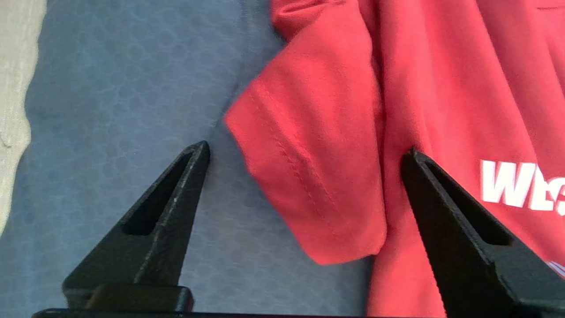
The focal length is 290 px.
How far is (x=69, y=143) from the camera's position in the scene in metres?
0.13

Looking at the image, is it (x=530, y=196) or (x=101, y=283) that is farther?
(x=530, y=196)

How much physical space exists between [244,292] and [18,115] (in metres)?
0.14

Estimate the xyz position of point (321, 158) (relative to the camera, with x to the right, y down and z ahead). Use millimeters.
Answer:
(16, -1, 118)

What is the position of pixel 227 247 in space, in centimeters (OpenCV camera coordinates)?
(-2.6, 4.0, 13.4)

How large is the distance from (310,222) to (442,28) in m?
0.12

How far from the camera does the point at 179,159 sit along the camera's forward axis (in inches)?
4.00

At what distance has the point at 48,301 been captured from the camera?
0.452ft

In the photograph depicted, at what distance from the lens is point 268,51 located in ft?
0.42

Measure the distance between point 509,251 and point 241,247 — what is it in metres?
0.10

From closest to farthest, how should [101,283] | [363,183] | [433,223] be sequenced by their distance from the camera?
[101,283] < [433,223] < [363,183]

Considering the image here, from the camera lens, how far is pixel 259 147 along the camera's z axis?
11.7cm

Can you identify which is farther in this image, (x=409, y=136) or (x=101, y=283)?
(x=409, y=136)

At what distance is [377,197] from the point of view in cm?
12.7

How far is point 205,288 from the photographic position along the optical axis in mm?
137

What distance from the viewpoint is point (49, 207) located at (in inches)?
5.32

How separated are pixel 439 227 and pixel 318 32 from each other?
0.08 metres
